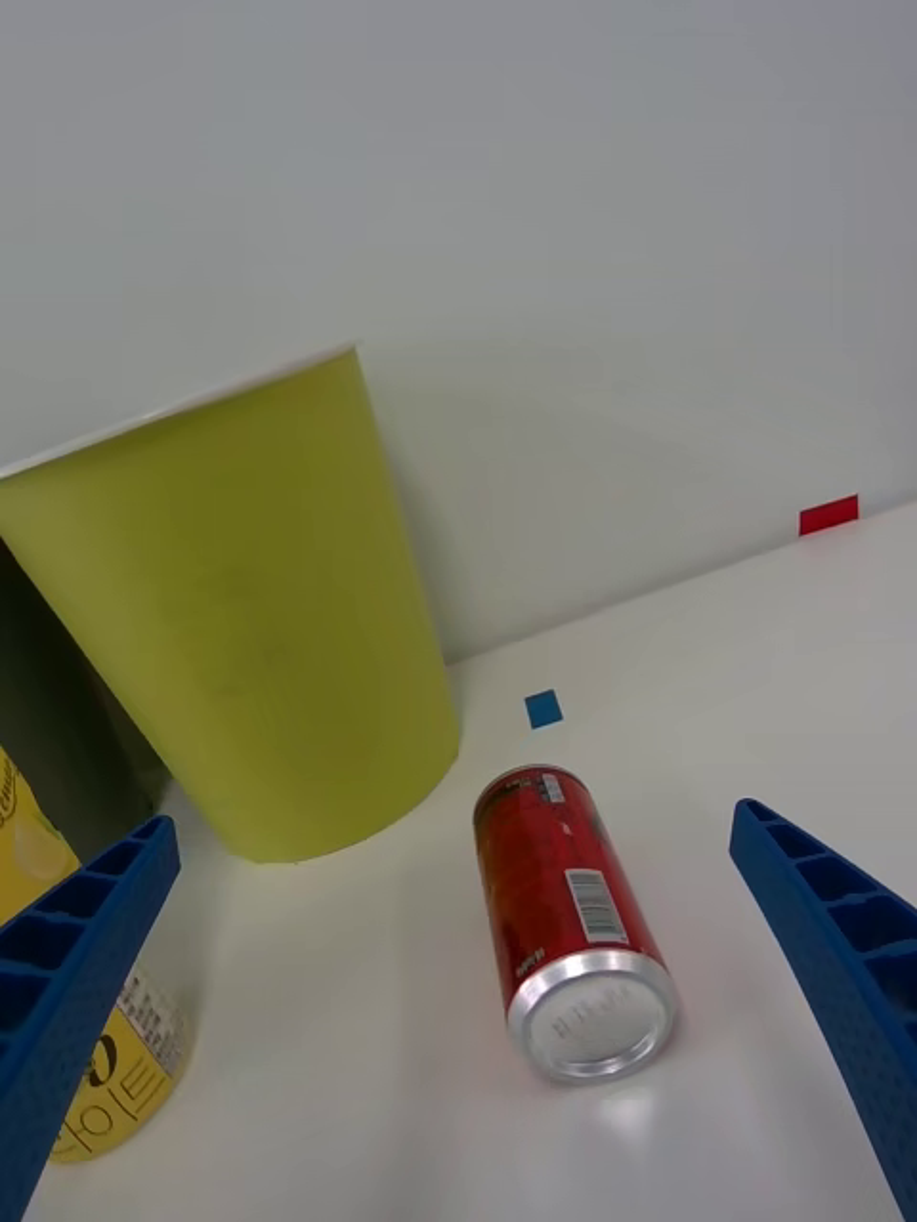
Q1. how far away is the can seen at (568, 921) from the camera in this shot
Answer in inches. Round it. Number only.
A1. 9

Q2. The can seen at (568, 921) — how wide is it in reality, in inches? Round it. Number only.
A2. 2

